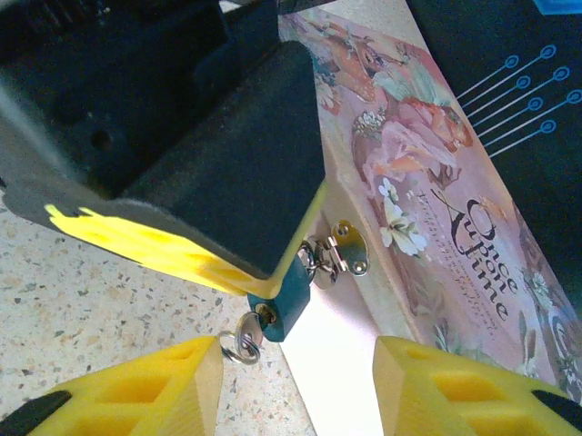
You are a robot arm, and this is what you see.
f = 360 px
Operator: Guess how far the padlock at (283, 304) is from the lens. [centimetres] No need to be exact. Leave out the unit.
Robot: 12
